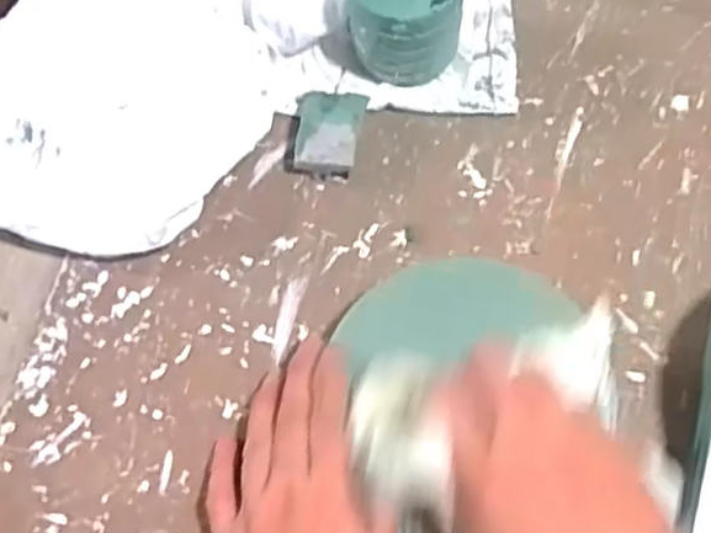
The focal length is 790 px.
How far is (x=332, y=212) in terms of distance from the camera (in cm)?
44.6

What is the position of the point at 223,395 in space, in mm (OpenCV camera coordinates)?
(-66, 65, 413)

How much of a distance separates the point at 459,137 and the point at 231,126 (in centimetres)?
13.0

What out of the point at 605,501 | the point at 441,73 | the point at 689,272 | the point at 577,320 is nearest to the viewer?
the point at 605,501

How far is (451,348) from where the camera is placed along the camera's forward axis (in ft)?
1.189

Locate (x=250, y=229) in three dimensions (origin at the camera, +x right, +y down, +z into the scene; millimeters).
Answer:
(-57, -21, 445)

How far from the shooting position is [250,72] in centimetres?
44.8

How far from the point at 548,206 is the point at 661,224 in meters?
0.065

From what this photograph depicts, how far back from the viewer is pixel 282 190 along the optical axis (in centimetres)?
45.3

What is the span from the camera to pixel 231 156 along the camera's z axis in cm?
43.9

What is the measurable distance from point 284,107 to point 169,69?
66 mm

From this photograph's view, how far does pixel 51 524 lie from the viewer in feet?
1.295

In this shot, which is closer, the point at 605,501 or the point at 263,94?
the point at 605,501

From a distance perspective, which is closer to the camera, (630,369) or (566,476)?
(566,476)

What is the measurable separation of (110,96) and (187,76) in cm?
4.2

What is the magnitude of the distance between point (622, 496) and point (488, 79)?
26.5cm

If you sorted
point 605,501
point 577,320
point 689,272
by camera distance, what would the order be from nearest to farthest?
point 605,501 → point 577,320 → point 689,272

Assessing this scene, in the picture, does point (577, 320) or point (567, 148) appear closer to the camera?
point (577, 320)

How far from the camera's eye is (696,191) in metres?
0.442

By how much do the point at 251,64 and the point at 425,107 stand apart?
10.1 centimetres

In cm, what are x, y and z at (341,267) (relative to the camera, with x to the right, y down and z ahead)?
(-0.7, 0.0, 43.4)

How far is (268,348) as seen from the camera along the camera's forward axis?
42.2cm

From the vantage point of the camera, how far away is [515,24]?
0.484 metres
